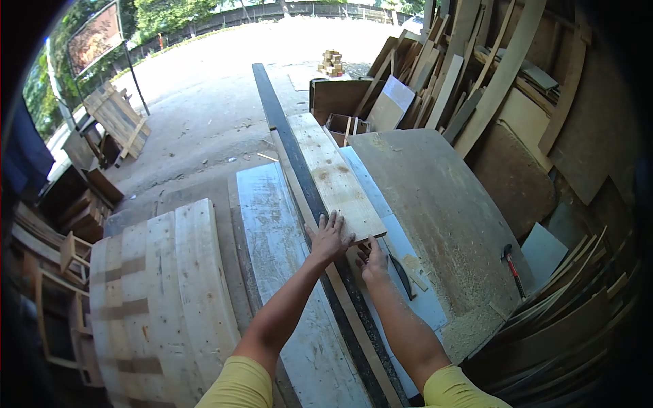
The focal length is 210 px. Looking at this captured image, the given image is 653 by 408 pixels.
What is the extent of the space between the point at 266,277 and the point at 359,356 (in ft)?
1.099

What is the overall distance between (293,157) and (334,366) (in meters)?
0.718

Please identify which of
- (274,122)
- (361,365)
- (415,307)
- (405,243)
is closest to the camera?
(361,365)

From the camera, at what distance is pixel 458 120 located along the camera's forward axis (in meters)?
1.154

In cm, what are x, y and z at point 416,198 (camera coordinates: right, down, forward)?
(34.1, -3.2, 75.2)

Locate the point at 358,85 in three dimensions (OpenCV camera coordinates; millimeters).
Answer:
(292, -1101, 1671)

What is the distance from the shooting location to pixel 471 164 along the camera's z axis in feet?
3.862

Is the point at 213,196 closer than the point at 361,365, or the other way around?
the point at 361,365

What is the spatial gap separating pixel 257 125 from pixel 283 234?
194.5 cm

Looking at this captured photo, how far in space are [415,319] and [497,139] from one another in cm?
133.3

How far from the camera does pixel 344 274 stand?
56.0 centimetres

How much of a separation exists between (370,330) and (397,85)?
1.698 meters

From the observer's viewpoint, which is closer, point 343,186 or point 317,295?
point 317,295

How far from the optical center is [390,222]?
690mm

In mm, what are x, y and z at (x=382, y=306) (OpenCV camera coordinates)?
(120, 213, 406)

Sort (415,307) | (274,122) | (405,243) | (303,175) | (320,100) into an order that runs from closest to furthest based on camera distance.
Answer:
(415,307) < (405,243) < (303,175) < (274,122) < (320,100)

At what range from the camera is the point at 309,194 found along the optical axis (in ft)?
2.291

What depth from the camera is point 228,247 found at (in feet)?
1.930

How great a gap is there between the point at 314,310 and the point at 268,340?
23.6 centimetres

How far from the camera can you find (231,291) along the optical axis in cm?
52.3

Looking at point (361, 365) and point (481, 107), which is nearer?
point (361, 365)

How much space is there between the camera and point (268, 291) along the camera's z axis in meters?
0.539

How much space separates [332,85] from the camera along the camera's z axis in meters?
1.605
